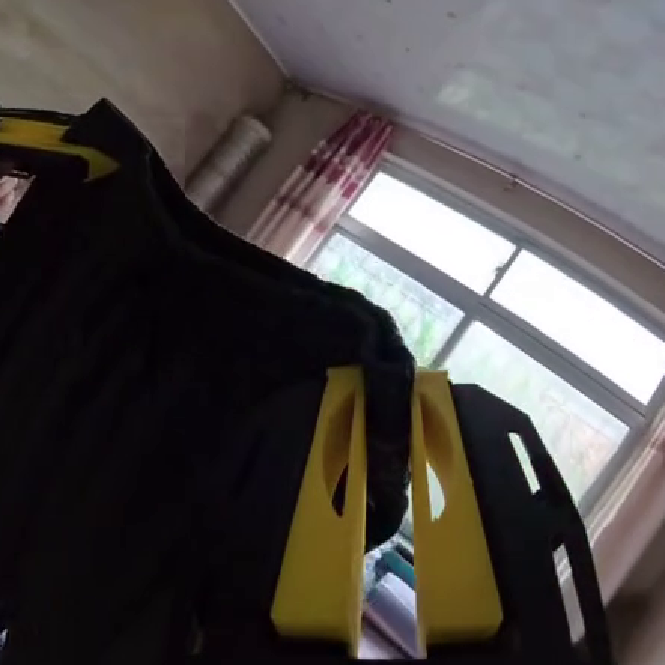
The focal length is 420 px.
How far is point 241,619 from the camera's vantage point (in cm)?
5.7

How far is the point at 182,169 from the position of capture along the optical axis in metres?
2.772

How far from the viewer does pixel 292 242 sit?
304.9 centimetres

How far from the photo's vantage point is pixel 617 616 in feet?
5.617
